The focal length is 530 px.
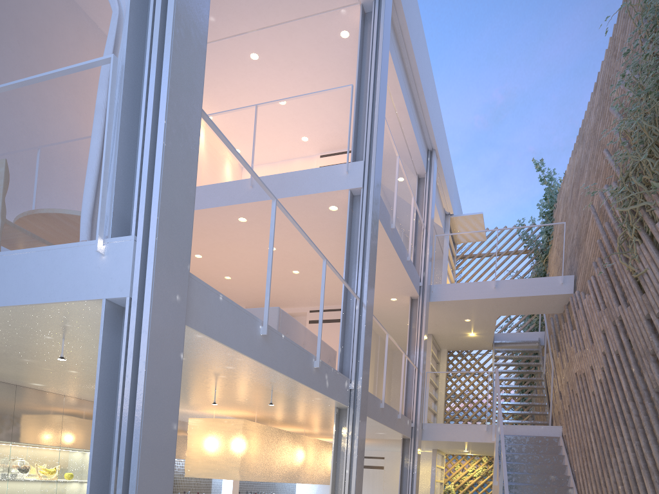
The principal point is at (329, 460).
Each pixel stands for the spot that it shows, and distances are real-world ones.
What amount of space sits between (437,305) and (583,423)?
1940mm

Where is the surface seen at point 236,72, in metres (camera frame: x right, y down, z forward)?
(-0.68, -2.84, 3.88)

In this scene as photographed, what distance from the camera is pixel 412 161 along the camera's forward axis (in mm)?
4834

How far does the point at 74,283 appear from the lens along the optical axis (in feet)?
4.76

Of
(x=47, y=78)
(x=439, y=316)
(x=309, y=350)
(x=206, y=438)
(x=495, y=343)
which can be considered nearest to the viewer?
(x=47, y=78)

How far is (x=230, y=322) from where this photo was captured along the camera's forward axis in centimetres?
185

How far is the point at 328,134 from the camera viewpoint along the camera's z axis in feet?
14.8

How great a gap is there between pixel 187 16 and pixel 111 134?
39 centimetres

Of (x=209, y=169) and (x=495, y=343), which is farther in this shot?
(x=495, y=343)

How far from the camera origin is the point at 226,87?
4034 millimetres

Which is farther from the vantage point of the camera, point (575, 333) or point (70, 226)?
point (575, 333)

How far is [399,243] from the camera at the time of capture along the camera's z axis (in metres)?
4.11

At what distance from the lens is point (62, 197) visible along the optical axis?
11.0 ft

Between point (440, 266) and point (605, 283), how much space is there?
367 cm

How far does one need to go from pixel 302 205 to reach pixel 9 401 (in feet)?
7.08

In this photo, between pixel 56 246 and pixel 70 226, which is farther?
pixel 70 226

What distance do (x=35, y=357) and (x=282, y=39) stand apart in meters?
2.88

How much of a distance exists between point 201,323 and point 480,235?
229 inches

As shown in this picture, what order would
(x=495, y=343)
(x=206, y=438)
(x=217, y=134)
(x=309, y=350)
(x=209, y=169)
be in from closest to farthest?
1. (x=217, y=134)
2. (x=309, y=350)
3. (x=206, y=438)
4. (x=209, y=169)
5. (x=495, y=343)

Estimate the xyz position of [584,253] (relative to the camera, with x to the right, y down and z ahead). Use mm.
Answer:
(2102, -1702, 4372)

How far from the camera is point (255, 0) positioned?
10.8 feet

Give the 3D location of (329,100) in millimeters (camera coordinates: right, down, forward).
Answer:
(-2, -2787, 4099)

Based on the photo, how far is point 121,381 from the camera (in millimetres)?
1373
